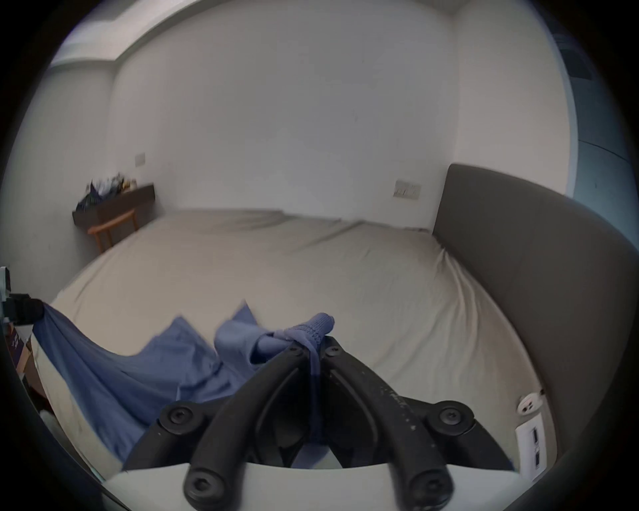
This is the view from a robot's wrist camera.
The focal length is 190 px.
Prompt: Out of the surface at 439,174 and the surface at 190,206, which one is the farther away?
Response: The surface at 190,206

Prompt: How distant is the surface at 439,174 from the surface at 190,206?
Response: 1866 mm

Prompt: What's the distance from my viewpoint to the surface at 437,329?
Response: 477 mm

